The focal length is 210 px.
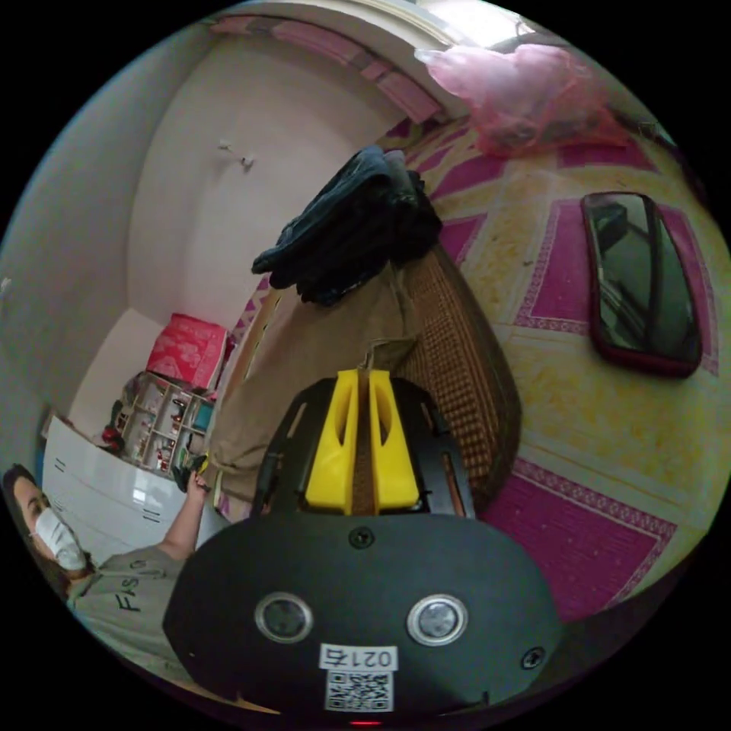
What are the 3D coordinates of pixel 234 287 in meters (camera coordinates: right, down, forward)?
(-1.813, -1.158, 2.507)

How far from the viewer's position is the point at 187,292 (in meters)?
2.49

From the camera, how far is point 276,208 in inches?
66.72

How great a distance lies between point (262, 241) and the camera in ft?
6.54

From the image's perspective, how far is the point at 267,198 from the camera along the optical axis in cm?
159.6

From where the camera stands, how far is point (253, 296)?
2.62 m

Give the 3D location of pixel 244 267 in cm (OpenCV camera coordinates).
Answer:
(-154.2, -130.8, 226.7)

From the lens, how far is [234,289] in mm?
2535

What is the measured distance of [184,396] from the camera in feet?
9.09

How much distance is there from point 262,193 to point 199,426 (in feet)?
11.10

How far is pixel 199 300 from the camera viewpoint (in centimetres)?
265.0

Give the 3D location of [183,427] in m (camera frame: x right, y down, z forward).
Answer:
(-2.923, 0.894, 2.618)

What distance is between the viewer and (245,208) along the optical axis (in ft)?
5.42
